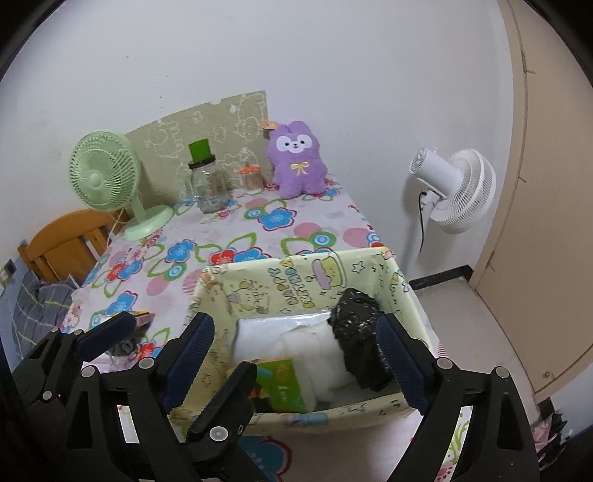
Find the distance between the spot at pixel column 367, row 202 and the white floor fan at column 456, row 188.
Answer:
About 32.2 centimeters.
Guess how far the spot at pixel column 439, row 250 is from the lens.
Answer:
98.0 centimeters, roughly.
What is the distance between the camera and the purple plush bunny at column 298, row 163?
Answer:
Somewhere near 52.4 centimeters.
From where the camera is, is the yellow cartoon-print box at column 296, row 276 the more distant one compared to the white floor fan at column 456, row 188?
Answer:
no
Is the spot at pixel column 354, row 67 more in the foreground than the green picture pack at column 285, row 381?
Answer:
no
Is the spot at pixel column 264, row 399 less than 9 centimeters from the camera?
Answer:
no
